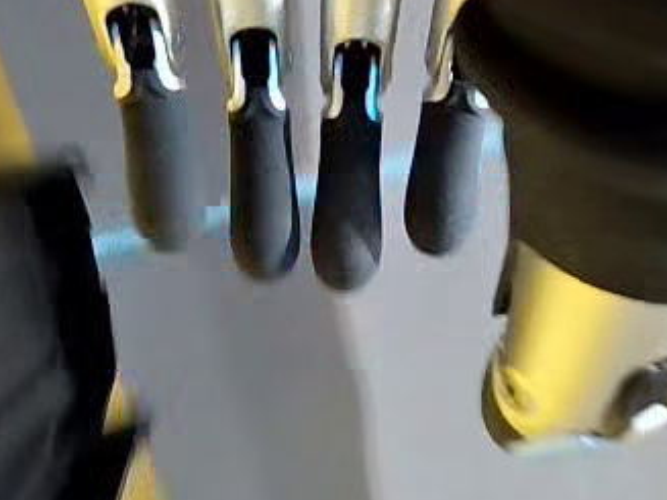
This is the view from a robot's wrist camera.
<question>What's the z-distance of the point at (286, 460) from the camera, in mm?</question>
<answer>About 897 mm.</answer>
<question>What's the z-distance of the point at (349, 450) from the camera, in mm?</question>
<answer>About 931 mm.</answer>
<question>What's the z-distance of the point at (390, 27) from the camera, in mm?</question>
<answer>About 129 mm.</answer>
